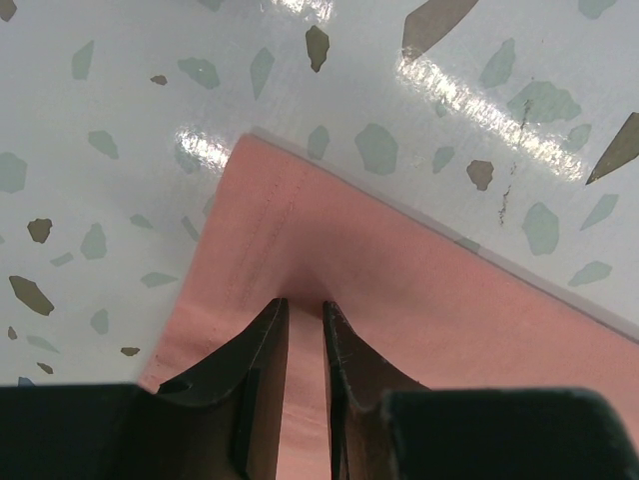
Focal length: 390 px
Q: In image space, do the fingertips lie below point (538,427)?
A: no
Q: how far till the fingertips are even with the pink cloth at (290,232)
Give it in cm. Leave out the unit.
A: 1.9
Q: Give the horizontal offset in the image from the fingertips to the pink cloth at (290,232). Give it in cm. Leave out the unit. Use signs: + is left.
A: +0.5
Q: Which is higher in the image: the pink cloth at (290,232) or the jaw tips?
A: the pink cloth at (290,232)
